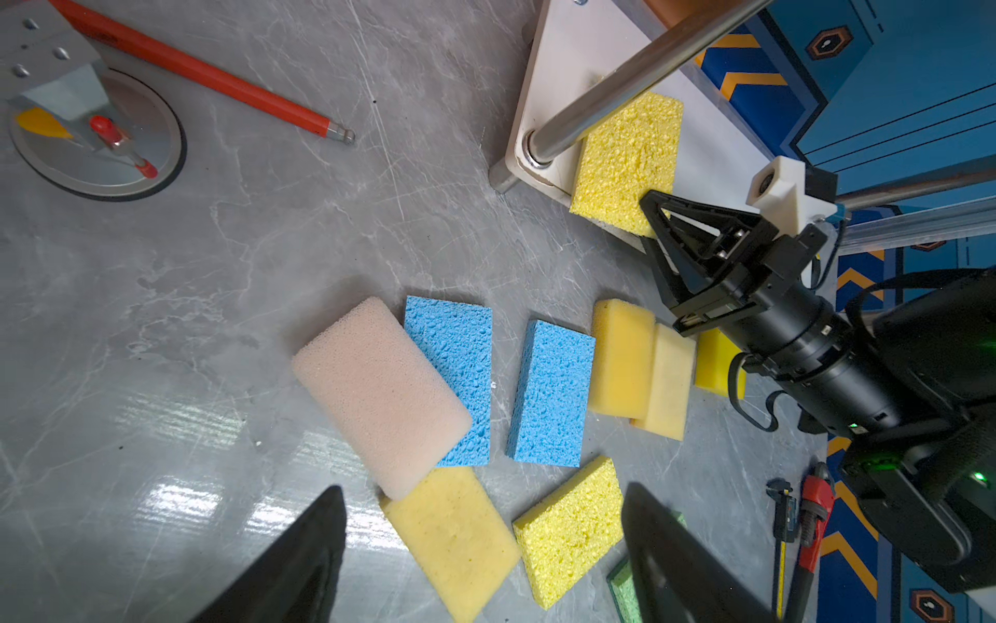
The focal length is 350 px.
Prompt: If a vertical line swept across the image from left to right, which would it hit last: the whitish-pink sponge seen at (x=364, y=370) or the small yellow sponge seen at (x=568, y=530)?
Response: The small yellow sponge

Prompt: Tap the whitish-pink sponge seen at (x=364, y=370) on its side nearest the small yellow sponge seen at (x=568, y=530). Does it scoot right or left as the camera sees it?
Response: Left

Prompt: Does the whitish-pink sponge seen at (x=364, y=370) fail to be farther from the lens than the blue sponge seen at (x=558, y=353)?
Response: Yes

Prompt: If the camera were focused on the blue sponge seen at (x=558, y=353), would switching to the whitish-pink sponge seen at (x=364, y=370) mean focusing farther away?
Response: No

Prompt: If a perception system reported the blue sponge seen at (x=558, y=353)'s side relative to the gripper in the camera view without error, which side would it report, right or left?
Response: Right

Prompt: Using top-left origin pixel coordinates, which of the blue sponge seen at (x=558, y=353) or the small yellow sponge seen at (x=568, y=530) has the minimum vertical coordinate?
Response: The blue sponge

